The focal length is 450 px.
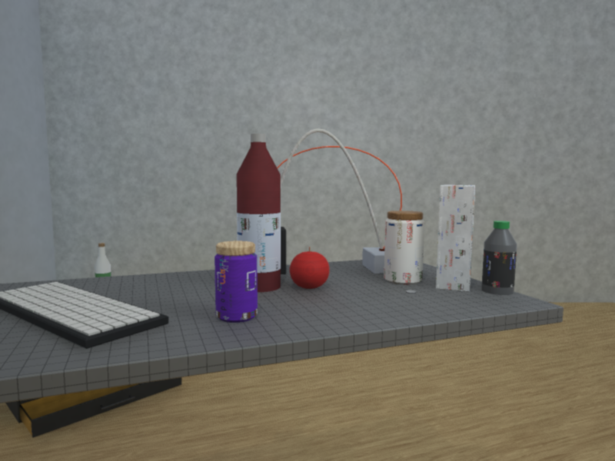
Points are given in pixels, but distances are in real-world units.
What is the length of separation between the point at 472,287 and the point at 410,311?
23.8 cm

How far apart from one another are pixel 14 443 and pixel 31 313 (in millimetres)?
1522

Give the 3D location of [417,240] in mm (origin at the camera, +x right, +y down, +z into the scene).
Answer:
(232, 20, 947)

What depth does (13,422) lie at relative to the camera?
1970 millimetres

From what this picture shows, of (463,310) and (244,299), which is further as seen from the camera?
(463,310)

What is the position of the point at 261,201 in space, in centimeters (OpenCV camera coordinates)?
(-8.8, -5.6, 87.0)

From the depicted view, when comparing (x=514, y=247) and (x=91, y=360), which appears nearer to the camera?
(x=91, y=360)

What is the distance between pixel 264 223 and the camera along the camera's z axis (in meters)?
0.877

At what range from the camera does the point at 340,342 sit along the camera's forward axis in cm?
65.7

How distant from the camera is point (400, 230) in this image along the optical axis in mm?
942

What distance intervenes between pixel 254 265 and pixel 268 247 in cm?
17.7

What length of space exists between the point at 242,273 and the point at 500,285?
1.683ft

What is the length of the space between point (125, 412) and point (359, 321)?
1.755 metres

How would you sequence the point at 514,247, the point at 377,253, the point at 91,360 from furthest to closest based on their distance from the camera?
the point at 377,253 > the point at 514,247 > the point at 91,360

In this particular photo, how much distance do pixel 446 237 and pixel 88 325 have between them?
26.03 inches

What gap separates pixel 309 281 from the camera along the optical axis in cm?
88.9

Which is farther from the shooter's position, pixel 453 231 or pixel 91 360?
pixel 453 231

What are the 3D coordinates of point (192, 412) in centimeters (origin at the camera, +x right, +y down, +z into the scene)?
(-52.6, 83.2, 206.1)

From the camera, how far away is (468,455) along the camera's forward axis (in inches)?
69.14

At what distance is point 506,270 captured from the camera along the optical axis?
876 millimetres

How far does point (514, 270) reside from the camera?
885 millimetres

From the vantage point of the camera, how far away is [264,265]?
2.908ft

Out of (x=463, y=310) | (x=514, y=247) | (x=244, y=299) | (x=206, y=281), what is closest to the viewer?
(x=244, y=299)
